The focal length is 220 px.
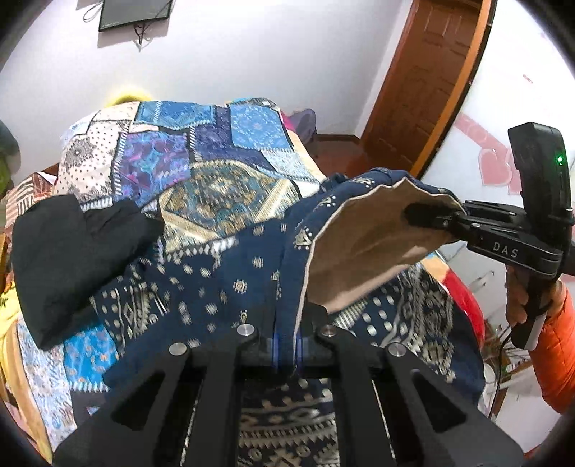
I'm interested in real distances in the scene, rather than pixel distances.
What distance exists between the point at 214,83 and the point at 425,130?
5.553ft

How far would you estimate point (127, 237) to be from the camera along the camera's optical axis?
0.22 meters

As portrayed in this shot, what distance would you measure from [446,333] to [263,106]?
81.2 centimetres

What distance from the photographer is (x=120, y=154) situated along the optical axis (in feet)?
1.27

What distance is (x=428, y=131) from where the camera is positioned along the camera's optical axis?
57.80 inches

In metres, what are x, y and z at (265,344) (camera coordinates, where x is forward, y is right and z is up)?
(0.075, -0.008, -0.043)

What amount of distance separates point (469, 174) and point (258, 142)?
1.08 m

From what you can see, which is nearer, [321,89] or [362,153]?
[321,89]

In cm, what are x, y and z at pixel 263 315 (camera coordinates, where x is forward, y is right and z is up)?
(9.1, -1.1, -3.7)

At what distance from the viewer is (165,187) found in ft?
1.10

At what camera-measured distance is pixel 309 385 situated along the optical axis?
17.0 cm

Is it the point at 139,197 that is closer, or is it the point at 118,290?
the point at 118,290

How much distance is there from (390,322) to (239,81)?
59.81 inches

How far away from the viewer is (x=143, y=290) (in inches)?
8.50

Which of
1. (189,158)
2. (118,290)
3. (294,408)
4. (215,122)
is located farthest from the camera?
(215,122)

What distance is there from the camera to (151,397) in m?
0.04

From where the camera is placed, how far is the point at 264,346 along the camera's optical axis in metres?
0.07
